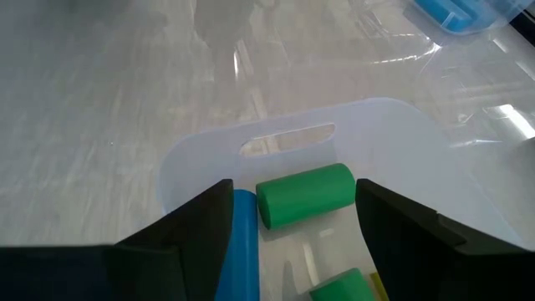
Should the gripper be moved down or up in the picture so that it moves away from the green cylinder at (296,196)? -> up
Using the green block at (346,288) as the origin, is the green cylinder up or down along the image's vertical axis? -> up
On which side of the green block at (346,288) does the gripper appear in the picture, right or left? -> left
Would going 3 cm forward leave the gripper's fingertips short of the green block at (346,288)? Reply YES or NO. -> NO
